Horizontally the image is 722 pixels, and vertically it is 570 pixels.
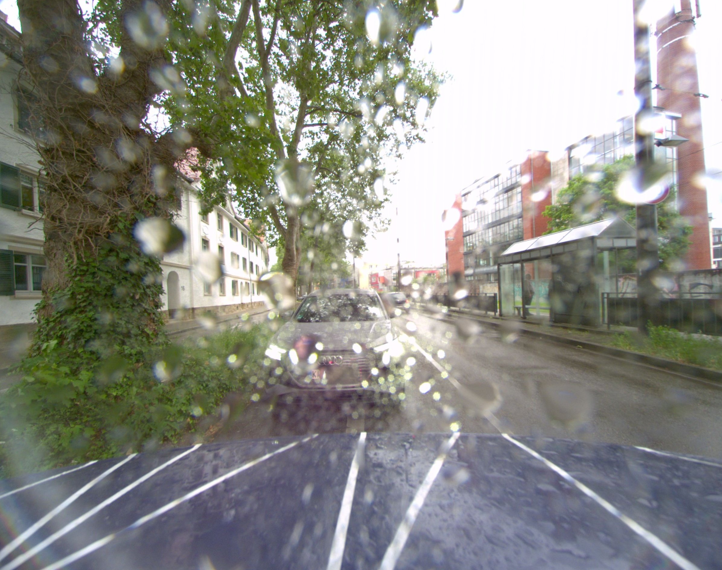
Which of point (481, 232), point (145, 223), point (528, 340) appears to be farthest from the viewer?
point (481, 232)

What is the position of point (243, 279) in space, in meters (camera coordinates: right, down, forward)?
(-13.64, -0.64, 32.12)

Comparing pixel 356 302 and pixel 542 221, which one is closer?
pixel 356 302

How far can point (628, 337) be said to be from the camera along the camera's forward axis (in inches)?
260

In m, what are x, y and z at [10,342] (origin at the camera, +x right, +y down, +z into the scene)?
(-11.73, 1.94, 9.29)

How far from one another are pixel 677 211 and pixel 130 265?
41.9 meters

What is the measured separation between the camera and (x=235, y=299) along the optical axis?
29.2m

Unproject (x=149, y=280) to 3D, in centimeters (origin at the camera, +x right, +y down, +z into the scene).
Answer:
(-263, -5, 347)

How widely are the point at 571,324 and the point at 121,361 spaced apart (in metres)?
10.5

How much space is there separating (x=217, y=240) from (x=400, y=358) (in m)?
25.6

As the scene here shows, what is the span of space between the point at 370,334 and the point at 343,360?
33.8 inches

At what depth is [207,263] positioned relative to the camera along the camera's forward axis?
22419 millimetres

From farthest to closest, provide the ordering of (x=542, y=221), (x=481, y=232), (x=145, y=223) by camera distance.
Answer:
(x=481, y=232) > (x=542, y=221) > (x=145, y=223)

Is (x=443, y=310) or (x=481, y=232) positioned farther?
(x=481, y=232)

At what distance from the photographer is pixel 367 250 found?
22228 millimetres

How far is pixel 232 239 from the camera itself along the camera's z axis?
29205 millimetres

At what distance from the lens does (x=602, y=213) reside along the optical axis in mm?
23754

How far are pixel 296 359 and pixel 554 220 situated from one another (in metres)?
32.2

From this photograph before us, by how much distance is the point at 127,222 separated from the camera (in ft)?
10.5

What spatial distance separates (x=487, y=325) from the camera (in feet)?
36.9

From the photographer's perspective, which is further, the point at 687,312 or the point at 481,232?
the point at 481,232

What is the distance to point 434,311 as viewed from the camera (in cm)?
1864

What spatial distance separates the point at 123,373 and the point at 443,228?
173 ft
